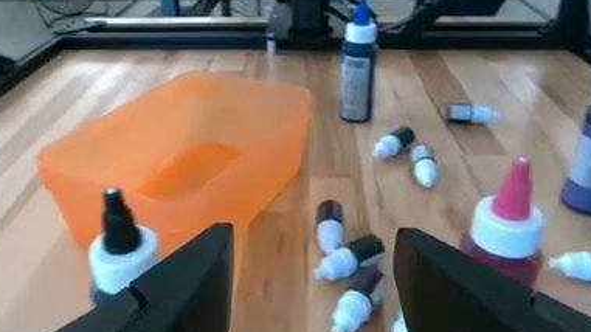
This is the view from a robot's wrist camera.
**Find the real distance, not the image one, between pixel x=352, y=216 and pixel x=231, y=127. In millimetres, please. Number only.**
136

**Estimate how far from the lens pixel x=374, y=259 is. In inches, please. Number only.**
12.9

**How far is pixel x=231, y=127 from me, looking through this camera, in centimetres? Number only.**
43.8

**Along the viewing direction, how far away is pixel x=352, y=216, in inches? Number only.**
14.8

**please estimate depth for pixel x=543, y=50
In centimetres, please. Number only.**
73.2

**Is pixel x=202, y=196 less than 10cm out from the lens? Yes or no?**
no

